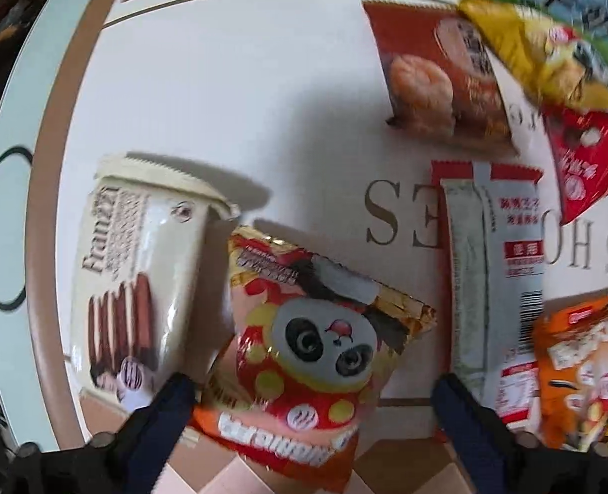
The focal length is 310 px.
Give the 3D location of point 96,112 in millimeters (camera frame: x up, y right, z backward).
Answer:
(64, -92, -105)

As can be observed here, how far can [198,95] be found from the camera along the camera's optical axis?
0.10m

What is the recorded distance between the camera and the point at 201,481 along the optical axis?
101 millimetres

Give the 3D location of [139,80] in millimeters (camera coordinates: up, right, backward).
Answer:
(74, -70, -104)

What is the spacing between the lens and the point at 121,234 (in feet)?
0.32

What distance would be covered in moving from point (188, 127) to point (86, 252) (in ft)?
0.20

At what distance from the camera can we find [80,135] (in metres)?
0.11

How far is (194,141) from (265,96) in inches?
1.20

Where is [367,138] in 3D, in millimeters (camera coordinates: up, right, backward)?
(38, 22, -101)

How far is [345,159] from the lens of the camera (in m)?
0.10

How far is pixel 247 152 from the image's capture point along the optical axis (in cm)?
10.4

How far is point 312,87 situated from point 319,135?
0.065 feet

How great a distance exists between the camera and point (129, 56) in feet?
0.34

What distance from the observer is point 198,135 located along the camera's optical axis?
0.10 m

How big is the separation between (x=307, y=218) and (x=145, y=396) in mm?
92

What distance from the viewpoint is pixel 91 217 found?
0.323 ft

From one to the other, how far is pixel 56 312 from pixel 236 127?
0.12 meters

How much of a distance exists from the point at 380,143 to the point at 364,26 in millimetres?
52
